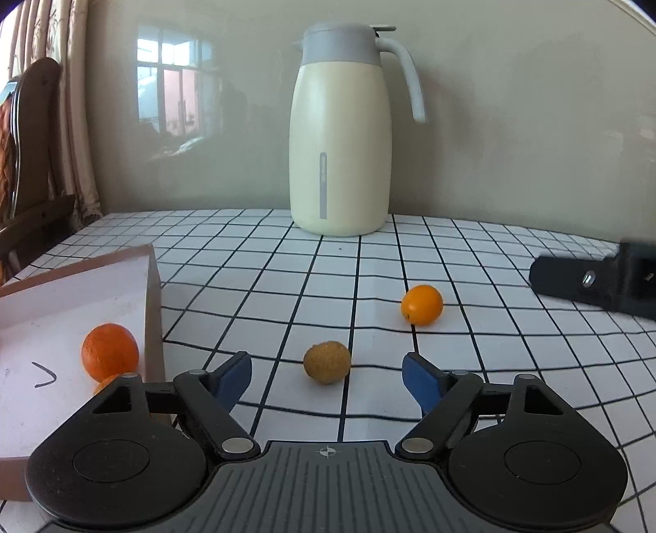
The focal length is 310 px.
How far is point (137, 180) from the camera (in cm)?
51.6
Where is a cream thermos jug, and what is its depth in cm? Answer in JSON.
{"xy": [340, 124], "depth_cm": 31.1}
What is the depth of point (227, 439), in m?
0.062
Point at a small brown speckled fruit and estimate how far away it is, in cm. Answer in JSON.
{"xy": [326, 361], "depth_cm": 17.2}
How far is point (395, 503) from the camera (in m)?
0.044
